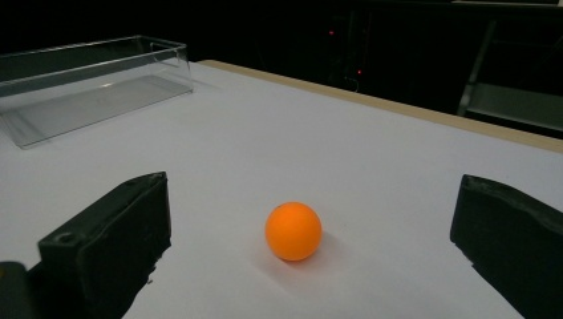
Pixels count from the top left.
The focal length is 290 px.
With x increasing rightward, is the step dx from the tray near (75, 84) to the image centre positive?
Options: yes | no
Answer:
yes
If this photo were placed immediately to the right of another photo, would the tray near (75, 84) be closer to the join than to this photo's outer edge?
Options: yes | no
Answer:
yes
